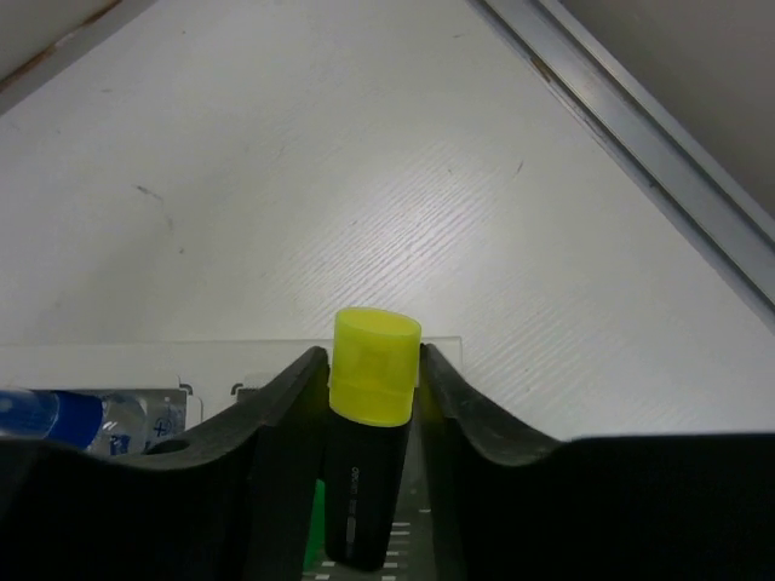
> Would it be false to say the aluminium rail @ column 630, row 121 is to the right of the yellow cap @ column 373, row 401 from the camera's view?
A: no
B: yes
A: no
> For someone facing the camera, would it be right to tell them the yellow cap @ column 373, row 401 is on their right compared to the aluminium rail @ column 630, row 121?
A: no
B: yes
B: yes
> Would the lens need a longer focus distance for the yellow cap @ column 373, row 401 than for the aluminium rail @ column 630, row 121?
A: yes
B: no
B: no
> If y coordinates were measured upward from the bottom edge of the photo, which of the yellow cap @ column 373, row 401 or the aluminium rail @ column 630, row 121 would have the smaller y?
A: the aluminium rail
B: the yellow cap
B: the yellow cap
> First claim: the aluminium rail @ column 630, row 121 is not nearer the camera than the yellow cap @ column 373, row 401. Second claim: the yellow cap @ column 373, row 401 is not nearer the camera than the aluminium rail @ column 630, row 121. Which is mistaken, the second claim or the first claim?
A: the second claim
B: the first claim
A: the second claim
